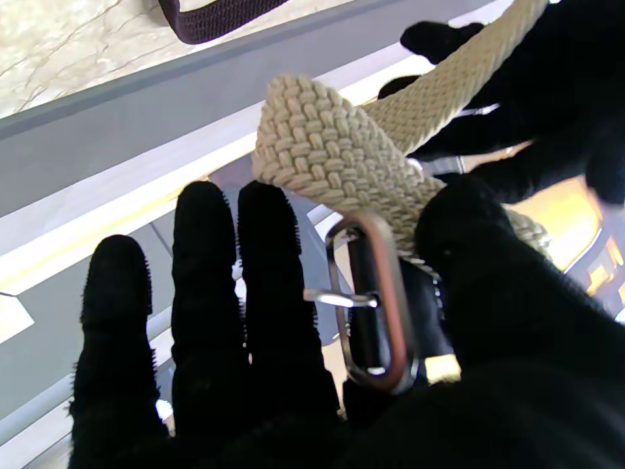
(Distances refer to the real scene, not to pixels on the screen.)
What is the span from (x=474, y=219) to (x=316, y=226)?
384mm

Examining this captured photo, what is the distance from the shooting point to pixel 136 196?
0.365 metres

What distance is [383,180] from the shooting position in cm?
9.4

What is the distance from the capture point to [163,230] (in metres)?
0.372

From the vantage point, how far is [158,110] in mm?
394

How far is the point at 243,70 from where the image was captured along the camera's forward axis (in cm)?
45.9

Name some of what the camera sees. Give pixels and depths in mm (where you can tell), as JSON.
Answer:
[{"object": "beige woven belt", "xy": [321, 150], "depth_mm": 90}, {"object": "metal buckle", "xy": [372, 307]}]

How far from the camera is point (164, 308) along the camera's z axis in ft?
1.180

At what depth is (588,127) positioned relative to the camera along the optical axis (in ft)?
0.541

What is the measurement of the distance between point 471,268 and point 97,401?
9.9cm

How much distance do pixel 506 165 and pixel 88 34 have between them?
0.312m

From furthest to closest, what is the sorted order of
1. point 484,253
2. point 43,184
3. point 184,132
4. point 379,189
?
1. point 184,132
2. point 43,184
3. point 379,189
4. point 484,253

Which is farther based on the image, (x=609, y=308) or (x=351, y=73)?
(x=609, y=308)

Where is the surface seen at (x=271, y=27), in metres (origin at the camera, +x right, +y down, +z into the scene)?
(-0.058, -0.288, 0.491)

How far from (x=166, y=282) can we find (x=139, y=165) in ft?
0.427

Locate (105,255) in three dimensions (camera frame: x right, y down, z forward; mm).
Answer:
(-63, 6, 103)

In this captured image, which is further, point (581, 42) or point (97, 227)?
point (97, 227)

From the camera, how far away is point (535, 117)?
0.597ft
